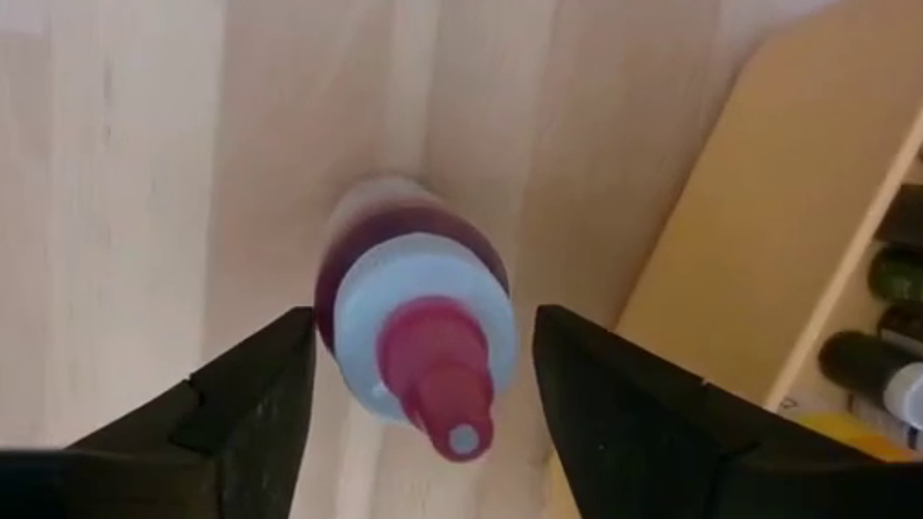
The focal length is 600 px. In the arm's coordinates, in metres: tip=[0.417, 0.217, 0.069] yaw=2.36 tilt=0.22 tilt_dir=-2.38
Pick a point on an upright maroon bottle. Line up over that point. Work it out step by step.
Upright maroon bottle: pixel (415, 325)
Spot straight below the gripper: (433, 332)
Gap right in the picture ≈ -0.006 m
Gap up in the picture ≈ 0.010 m
Picture right, in the arm's axes = (cos(yaw), sin(yaw)) = (cos(2.36), sin(2.36)) = (-0.710, 0.704)
Picture up, in the arm's axes = (-sin(yaw), cos(yaw)) = (-0.704, -0.710)
Move = gap right × picture right + gap up × picture up = -0.006 × (-0.710, 0.704) + 0.010 × (-0.704, -0.710) = (-0.003, -0.011) m
Goal = tip + move = (0.417, 0.217) + (-0.003, -0.011) = (0.414, 0.206) m
Length of the move = √((-0.003)² + (-0.011)²) = 0.011 m
Lined up before moving (within 0.02 m)? 0.011 < 0.02, so yes
